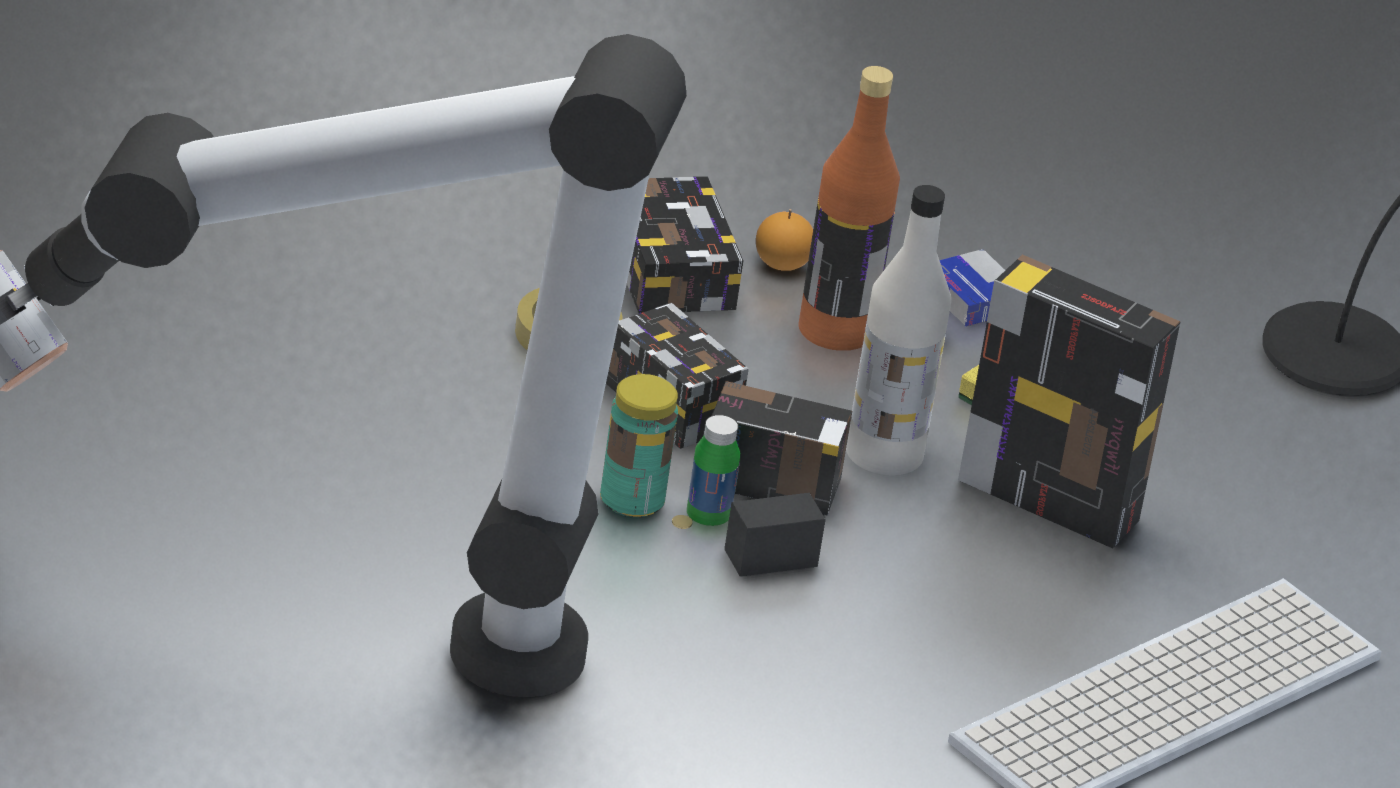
> Find the real distance, not the image one, between the bottle at [902, 348] and the box at [684, 249].
(A) 9.6 ft
(B) 1.1 ft
(C) 2.3 ft
(D) 4.7 ft
B
> How far off is the keyboard at [1168, 694] from whoever took this picture?
(A) 16.5 ft
(B) 23.6 ft
(C) 11.5 ft
A
> What's the distance to the box at [684, 249] from the camera position?
(A) 9.4 ft
(B) 17.9 ft
(C) 4.9 ft
B
> How far off is point [287, 219] from whoever took this picture?
(A) 18.1 ft
(B) 27.2 ft
A
> How far into the scene is point [1079, 678], counting from the camera?
(A) 34.8 ft
(B) 24.0 ft
(C) 16.5 ft
(D) 11.4 ft
C
> Tell me how far into the scene the bottle at [902, 348] sits, measured from the camera.
(A) 17.1 ft
(B) 35.8 ft
A
